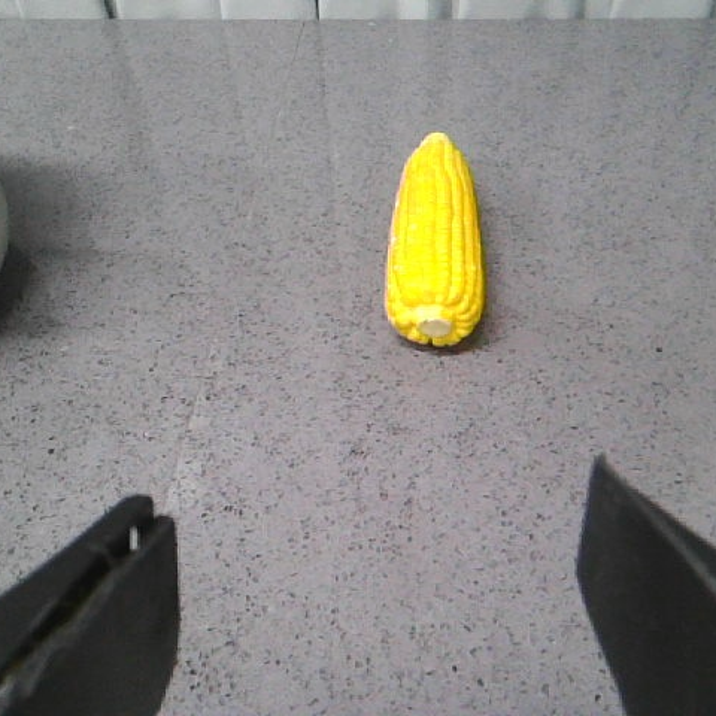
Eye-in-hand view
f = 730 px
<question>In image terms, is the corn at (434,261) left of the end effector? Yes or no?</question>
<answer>no</answer>
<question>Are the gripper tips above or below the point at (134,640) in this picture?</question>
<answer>above</answer>
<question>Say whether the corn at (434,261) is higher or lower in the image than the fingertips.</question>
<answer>higher</answer>
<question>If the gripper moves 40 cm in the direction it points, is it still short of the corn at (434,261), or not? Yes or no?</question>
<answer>no</answer>
